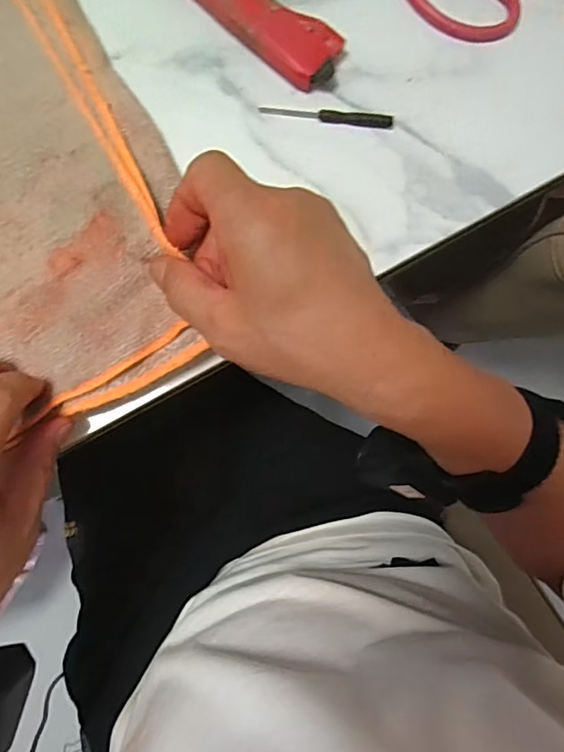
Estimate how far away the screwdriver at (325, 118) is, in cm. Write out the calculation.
Edge pixels: (258, 110), (393, 123)
Physical size across the view ≈ 8.3 cm
Size in the image = √((393 − 258)² + (123 − 110)²) = 136 px
Focal length ≈ 530 px
Distance from the camera = focal length × physical size / size in the image = 530 × 8.3 / 136 = 32.3 cm
